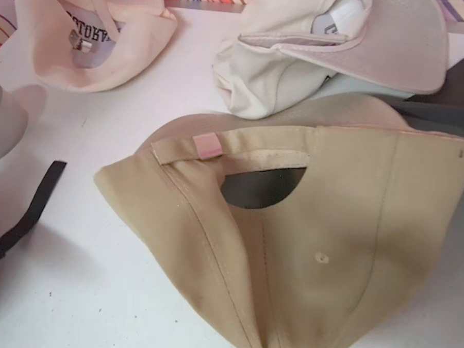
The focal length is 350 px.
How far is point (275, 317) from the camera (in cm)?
22.3
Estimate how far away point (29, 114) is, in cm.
48.0
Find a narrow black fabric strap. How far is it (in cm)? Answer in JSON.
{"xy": [56, 169], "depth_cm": 40.5}
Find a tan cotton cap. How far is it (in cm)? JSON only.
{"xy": [293, 274], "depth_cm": 23.7}
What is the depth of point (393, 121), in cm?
21.0
